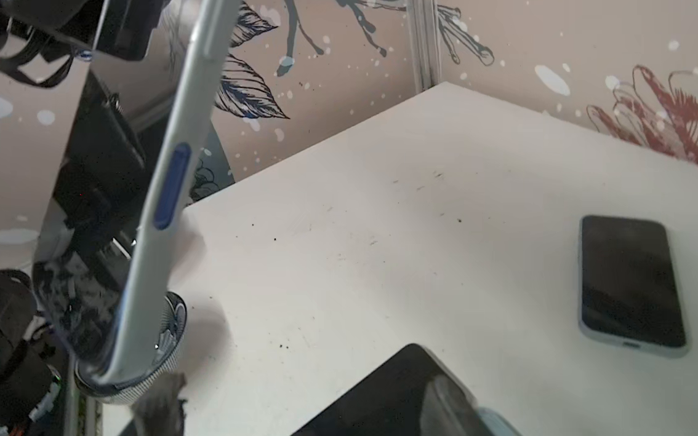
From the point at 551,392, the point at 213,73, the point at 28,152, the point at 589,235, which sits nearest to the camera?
the point at 213,73

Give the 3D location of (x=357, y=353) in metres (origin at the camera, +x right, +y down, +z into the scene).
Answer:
(0.005, 0.121, 0.427)

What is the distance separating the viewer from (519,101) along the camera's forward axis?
0.73 m

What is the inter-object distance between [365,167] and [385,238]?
16.6cm

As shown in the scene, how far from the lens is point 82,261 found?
0.401ft

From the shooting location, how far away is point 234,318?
48.8 cm

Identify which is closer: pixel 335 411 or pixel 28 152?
pixel 335 411

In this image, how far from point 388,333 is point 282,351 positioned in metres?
0.11

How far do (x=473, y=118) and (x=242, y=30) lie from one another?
1.381 feet

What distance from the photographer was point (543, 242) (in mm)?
489

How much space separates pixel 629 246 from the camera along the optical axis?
17.74 inches

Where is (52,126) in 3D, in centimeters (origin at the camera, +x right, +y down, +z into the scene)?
(-46.7, -13.3, 59.3)

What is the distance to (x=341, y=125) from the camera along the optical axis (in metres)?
0.85

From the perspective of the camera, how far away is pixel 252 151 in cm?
78.2

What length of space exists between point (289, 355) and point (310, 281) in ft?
0.30

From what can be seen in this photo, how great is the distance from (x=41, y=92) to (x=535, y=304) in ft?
2.31

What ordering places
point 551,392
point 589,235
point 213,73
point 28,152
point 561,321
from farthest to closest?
point 28,152, point 589,235, point 561,321, point 551,392, point 213,73

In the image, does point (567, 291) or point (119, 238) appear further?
point (567, 291)

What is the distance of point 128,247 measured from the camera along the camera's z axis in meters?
0.10

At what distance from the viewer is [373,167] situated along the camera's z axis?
66.7 cm

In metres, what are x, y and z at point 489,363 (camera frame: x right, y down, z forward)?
(0.119, 0.116, 0.399)

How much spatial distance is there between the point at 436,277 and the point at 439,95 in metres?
0.44

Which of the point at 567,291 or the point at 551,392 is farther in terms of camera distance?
the point at 567,291
